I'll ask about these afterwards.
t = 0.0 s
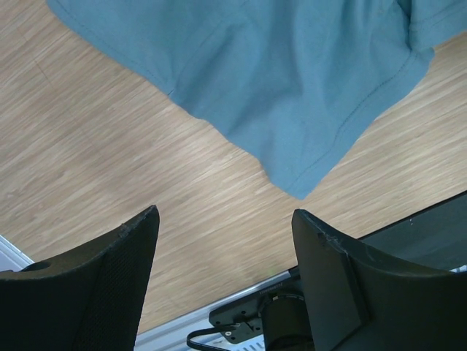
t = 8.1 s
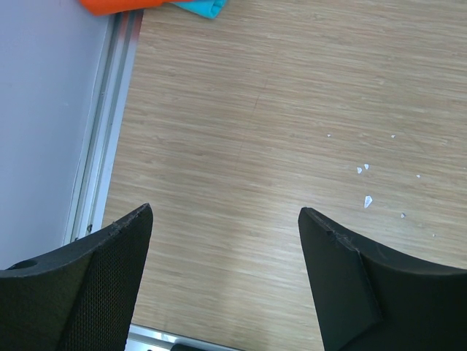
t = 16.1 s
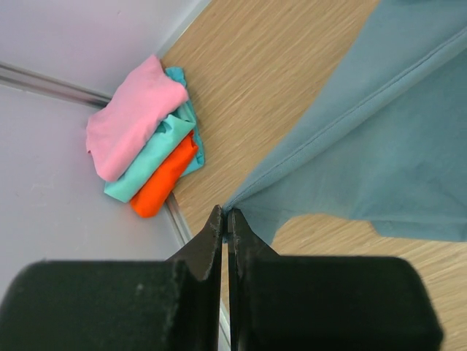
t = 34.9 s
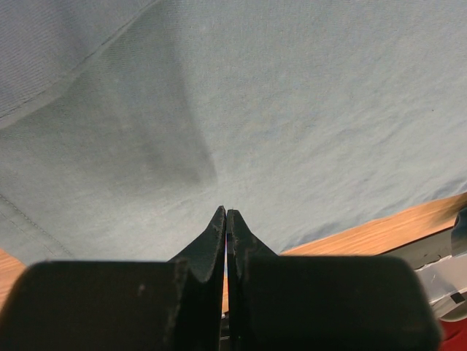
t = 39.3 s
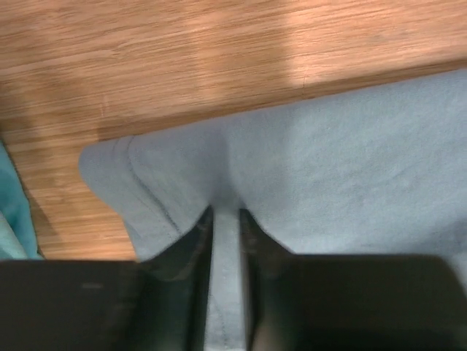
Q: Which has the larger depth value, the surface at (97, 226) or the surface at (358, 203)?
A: surface at (97, 226)
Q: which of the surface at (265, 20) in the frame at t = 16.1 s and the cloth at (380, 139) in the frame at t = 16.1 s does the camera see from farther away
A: surface at (265, 20) in the frame at t = 16.1 s
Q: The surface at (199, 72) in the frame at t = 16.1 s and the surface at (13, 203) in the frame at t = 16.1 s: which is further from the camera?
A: surface at (199, 72) in the frame at t = 16.1 s
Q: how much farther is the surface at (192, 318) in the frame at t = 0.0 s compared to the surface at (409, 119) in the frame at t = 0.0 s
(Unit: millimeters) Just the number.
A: 123
